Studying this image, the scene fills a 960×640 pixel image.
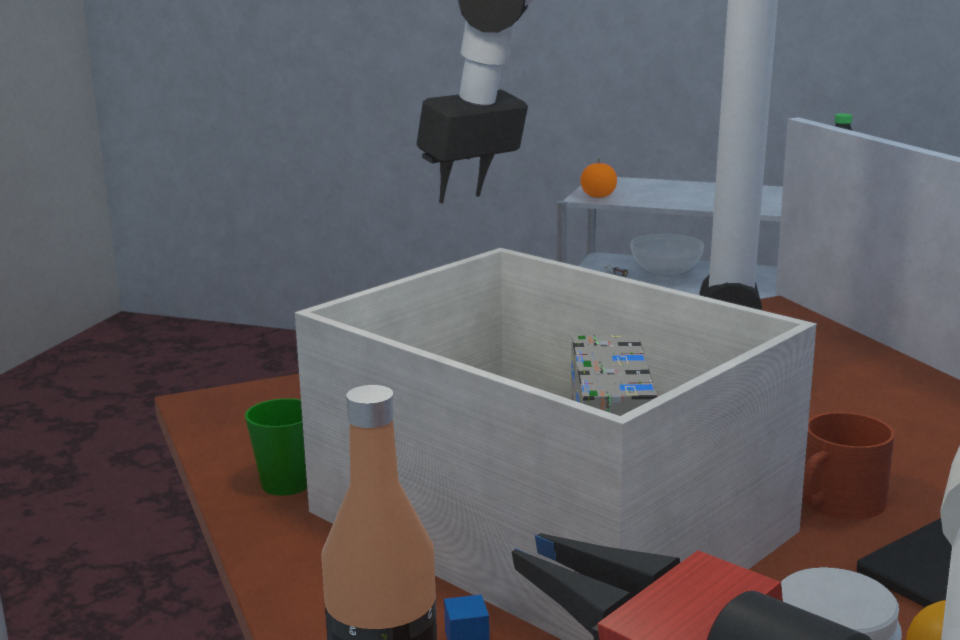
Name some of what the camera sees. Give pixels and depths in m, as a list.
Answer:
- block [466, 618]: 1.000 m
- bottle [377, 538]: 0.773 m

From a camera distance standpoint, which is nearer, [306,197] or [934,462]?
[934,462]

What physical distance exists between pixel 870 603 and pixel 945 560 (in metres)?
0.361

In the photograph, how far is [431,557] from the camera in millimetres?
798

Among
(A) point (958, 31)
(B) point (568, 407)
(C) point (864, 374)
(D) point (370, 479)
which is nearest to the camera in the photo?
(D) point (370, 479)

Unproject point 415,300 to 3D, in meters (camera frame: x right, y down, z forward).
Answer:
(-0.069, -0.021, 1.280)

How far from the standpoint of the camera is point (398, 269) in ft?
12.859

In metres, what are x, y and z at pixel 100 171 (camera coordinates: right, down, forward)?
(-1.322, -0.517, 4.161)

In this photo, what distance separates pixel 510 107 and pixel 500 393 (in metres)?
0.523

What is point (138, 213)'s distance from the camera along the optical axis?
13.741 feet

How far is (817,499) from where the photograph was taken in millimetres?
1206

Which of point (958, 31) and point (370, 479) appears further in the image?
point (958, 31)

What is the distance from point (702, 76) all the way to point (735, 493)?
2.507 m

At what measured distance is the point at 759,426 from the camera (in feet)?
3.540

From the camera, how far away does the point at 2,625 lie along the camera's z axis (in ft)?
4.886

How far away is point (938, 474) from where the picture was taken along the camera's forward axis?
1.302 meters

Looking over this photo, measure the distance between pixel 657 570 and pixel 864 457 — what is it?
525 mm

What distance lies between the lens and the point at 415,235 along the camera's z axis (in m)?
3.859
